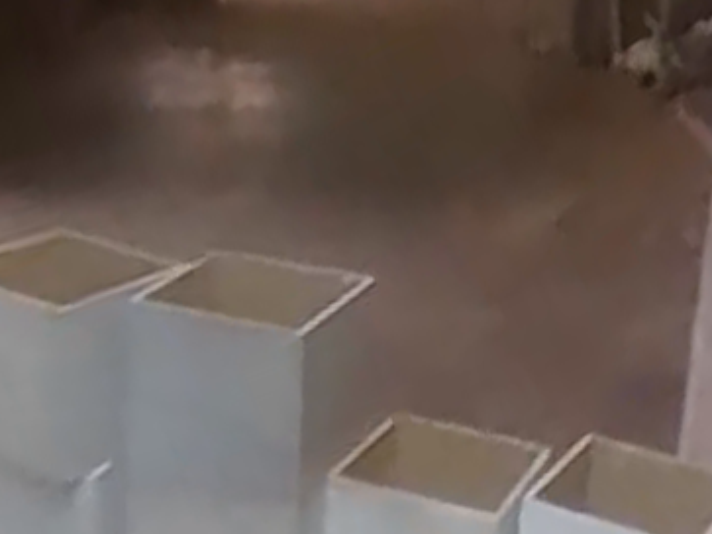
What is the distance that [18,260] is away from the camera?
95.9cm

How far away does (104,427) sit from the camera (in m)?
0.882

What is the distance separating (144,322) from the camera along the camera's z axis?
2.762 ft

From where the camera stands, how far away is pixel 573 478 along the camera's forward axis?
97.8 cm

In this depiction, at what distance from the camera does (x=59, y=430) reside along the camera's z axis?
2.914 ft

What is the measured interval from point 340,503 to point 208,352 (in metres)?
0.137

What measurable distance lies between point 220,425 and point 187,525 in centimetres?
7.8

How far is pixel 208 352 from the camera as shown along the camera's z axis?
840mm

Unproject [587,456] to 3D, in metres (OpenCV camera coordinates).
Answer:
(0.149, 0.122, 0.975)

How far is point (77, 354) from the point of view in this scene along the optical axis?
0.857m

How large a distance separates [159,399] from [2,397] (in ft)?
0.311

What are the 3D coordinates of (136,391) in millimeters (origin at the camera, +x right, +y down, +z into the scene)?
(-124, 71, 865)

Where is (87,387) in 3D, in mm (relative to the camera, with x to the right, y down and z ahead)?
(-152, 69, 867)

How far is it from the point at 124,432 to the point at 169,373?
54 mm

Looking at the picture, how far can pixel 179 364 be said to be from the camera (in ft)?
2.784

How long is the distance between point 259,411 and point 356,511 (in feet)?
0.316

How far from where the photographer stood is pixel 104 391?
86.5cm
